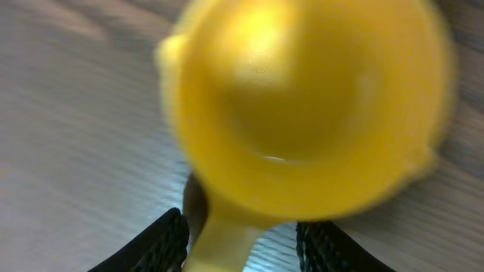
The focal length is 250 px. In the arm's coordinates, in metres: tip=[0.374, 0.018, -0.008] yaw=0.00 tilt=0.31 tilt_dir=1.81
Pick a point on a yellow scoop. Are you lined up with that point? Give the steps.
Yellow scoop: at (306, 88)
Going straight down, the gripper lands at: (241, 223)
Offset right in the image ≈ 0.022 m
Offset up in the image ≈ 0.052 m
Image right, in the arm's axes = (cos(yaw), sin(yaw)) = (cos(0.00), sin(0.00)) = (1.000, 0.000)
Image up, in the arm's axes = (-sin(yaw), cos(yaw)) = (0.000, 1.000)
Move = offset right × image right + offset up × image up = 0.022 × (1.000, 0.000) + 0.052 × (0.000, 1.000) = (0.022, 0.052) m
Target = tip + move = (0.374, 0.018) + (0.022, 0.052) = (0.396, 0.070) m
Distance to move = √(0.022² + 0.052²) = 0.056 m
Lined up (within 0.02 m)? 0.056 ≥ 0.02, so no
